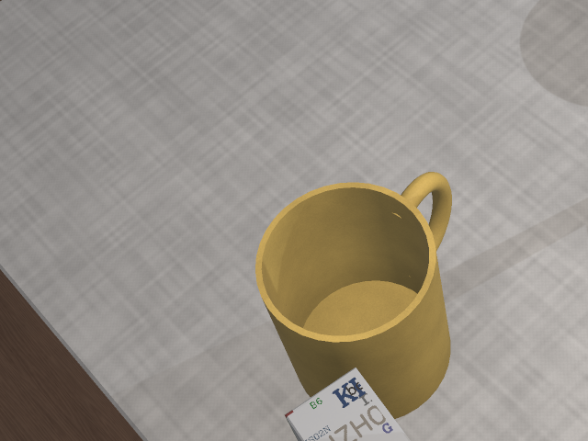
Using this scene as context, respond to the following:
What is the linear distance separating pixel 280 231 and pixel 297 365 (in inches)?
2.63

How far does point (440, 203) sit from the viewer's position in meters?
0.57

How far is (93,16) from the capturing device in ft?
2.50

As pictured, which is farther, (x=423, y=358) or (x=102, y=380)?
(x=102, y=380)

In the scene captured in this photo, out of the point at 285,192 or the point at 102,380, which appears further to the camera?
the point at 285,192

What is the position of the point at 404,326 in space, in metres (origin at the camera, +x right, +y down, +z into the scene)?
(0.049, 0.047, 0.499)

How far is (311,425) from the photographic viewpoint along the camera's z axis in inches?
18.95

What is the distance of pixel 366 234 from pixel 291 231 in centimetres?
4.5

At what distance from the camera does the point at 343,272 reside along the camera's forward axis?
1.974 ft

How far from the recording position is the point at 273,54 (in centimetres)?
71.5

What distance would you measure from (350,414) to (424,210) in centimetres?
18.5

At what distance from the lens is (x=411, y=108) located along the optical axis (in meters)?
0.67

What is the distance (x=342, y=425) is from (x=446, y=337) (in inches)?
4.15

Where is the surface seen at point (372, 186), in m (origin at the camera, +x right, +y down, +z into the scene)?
(0.037, -0.016, 0.532)

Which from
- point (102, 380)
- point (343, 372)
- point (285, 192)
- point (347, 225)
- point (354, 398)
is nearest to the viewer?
point (354, 398)

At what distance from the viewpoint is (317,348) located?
50.5 centimetres

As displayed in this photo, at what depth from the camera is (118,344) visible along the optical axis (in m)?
0.63
